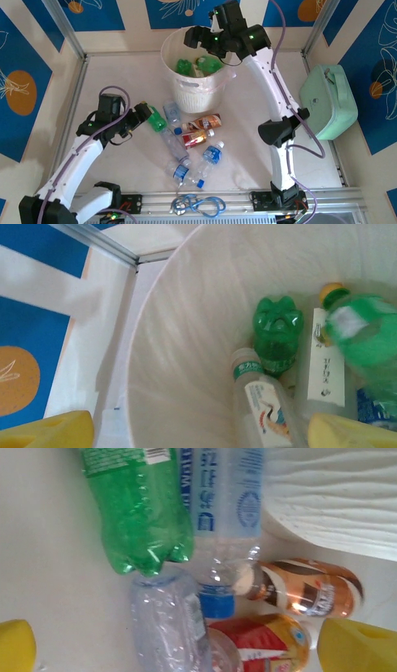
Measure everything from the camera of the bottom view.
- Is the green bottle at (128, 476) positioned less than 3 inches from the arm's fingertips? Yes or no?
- no
